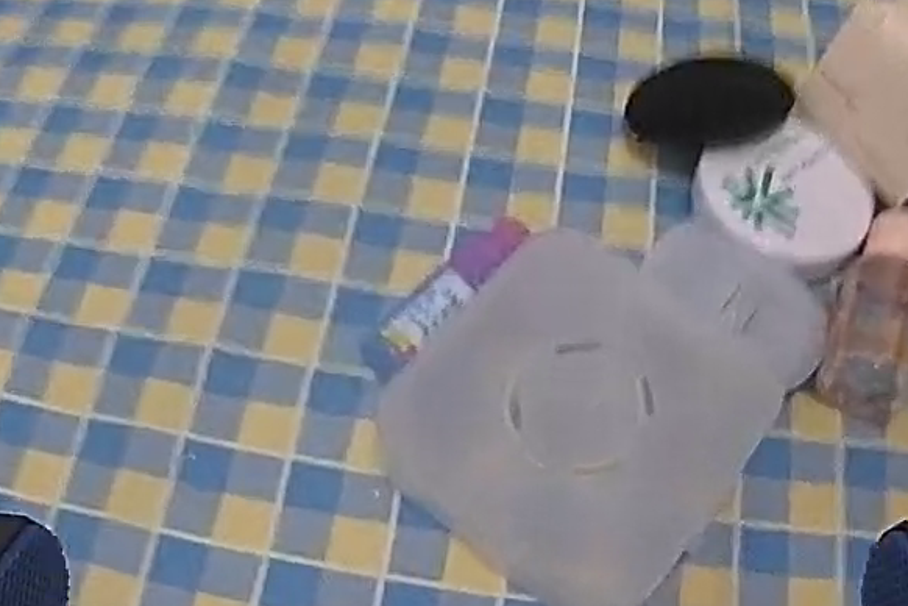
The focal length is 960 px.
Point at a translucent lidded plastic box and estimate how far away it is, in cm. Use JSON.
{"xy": [581, 419], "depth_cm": 22.3}
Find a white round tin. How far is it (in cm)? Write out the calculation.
Position in the image: (783, 200)
Opposite edges: (716, 148), (865, 240)
Size in pixels = √((865 − 716)² + (240 − 148)²) = 175 px
True size ≈ 5.4 cm
Depth = focal length × true size / size in pixels = 960 × 5.4 / 175 = 29.6 cm
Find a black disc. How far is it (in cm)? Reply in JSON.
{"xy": [705, 106], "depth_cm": 29.4}
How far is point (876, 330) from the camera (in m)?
0.254
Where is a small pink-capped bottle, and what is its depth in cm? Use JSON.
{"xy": [877, 317], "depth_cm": 25.5}
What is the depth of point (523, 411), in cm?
22.4
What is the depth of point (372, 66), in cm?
32.1
